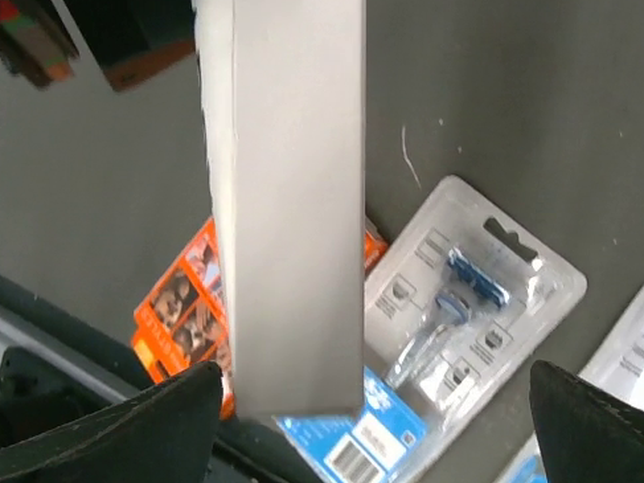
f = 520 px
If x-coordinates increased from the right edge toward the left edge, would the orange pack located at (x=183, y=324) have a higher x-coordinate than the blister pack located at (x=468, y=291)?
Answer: Yes
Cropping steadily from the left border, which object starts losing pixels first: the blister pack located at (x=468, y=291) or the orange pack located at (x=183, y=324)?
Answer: The orange pack
